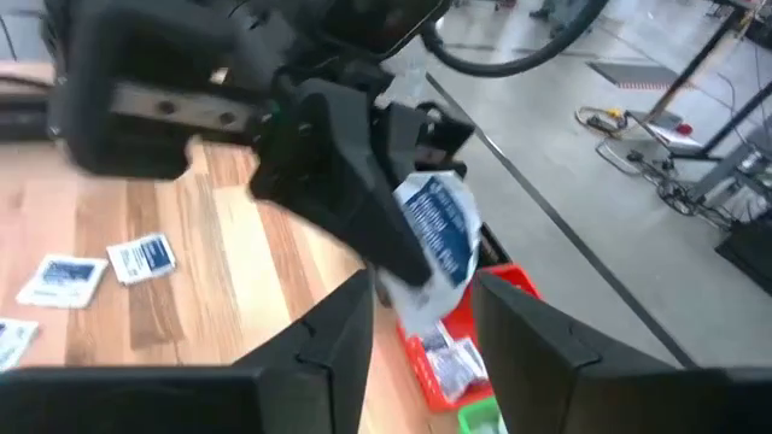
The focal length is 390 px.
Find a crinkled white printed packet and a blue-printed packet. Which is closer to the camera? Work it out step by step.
Crinkled white printed packet: at (432, 194), depth: about 14.5 cm
Blue-printed packet: at (142, 261), depth: about 37.7 cm
Comparison: 14.5 < 37.7
Closer to the camera: crinkled white printed packet
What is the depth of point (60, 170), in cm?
42.5
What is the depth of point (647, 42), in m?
4.288
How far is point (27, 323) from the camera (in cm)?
31.3
